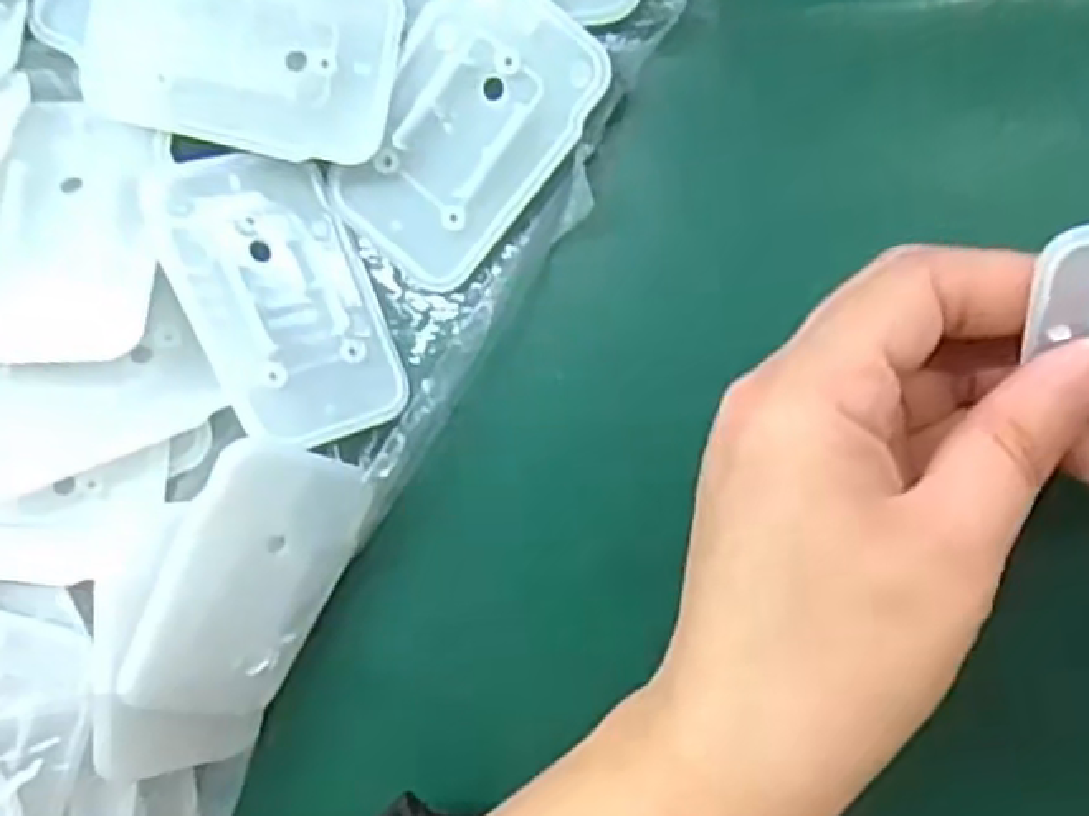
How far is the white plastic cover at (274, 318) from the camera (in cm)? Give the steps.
Opposite edges: (209, 157), (349, 436)
Actual size: about 7.3 cm
Size in the image = sqrt((349 - 209)^2 + (436 - 157)^2) = 312 px
Focal length: about 1110 px
Distance from the camera = focal length * actual size / size in the image = 1110 * 7.3 / 312 = 26.0 cm
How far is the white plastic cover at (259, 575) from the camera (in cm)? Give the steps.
Opposite edges: (302, 449), (194, 714)
Actual size: about 6.7 cm
Size in the image = sqrt((302 - 194)^2 + (714 - 449)^2) = 286 px
Distance from the camera = focal length * actual size / size in the image = 1110 * 6.7 / 286 = 26.0 cm
